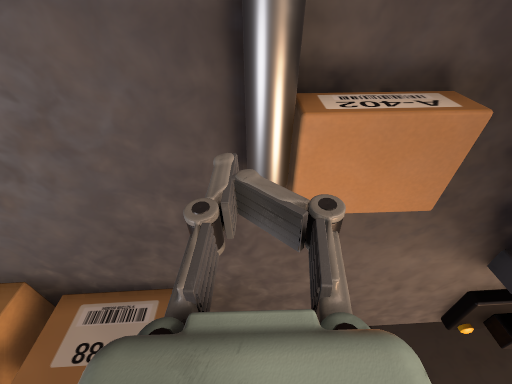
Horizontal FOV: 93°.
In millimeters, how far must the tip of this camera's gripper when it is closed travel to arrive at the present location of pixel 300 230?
43

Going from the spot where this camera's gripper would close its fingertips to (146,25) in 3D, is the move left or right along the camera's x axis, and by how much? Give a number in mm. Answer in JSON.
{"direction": "left", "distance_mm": 97}

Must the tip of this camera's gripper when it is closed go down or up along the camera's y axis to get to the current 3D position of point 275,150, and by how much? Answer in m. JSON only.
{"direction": "up", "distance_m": 0.038}

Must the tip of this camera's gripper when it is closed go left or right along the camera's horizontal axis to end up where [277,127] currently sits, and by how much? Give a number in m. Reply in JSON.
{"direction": "right", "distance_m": 0.022}

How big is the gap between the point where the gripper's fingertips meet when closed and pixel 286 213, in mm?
38

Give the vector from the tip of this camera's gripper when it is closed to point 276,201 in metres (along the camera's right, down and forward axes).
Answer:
(0.010, 0.008, -0.030)

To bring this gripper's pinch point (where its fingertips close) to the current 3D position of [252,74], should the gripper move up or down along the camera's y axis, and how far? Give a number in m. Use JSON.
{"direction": "up", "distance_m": 0.097}

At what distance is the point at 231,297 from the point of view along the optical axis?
54.6 cm

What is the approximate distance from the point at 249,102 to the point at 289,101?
1.47 inches

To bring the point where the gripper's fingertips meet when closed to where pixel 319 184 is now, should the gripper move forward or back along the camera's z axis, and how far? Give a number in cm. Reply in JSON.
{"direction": "forward", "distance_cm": 13.3}

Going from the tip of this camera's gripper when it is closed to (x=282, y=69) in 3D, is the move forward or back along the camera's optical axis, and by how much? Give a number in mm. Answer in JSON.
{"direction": "forward", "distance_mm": 66}

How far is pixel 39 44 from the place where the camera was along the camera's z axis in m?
0.226

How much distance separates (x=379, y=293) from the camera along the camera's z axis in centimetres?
56.2

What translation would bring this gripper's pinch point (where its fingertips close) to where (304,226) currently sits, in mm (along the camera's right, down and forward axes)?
(22, 19, -33)

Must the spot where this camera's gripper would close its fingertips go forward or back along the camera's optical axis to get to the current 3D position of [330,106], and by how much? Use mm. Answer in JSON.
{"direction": "forward", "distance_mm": 95}

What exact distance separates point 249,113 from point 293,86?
0.047m

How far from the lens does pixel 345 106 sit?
0.231 m

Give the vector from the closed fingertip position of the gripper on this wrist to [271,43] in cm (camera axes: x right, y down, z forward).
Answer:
(1.3, -11.1, 5.3)

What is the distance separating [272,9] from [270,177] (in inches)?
5.93

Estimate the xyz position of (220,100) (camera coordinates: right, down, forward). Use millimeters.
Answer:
(-39, -99, 265)
